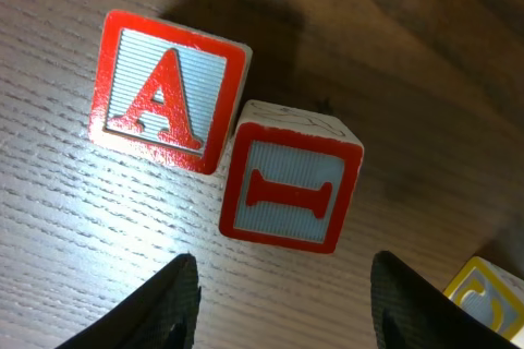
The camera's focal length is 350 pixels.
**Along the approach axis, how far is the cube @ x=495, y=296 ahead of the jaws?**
about 0.010 m

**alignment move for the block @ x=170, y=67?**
left: 0.023 m / up: 0.056 m

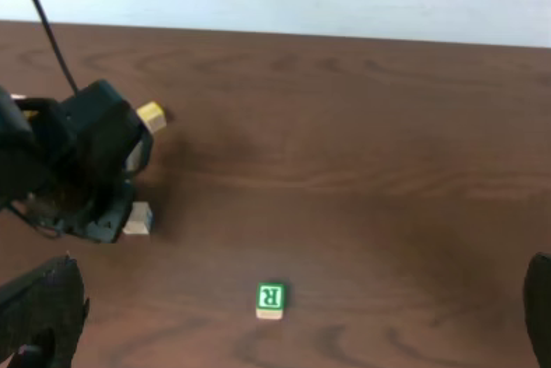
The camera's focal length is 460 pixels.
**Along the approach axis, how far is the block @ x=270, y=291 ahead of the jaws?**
about 0.317 m

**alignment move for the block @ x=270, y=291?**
left: 0.031 m / down: 0.316 m

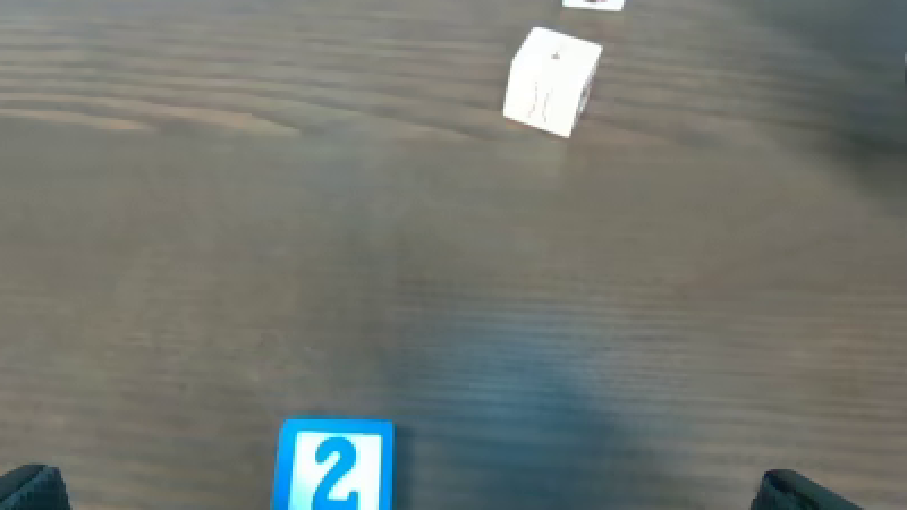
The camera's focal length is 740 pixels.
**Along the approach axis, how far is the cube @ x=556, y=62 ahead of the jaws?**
about 0.229 m

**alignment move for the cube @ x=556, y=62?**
right: 0.063 m / up: 0.009 m

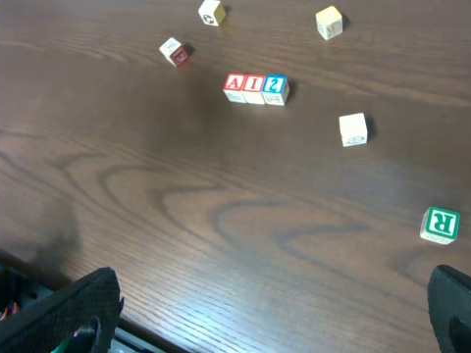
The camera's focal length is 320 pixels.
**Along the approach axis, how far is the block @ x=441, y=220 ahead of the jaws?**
about 0.212 m

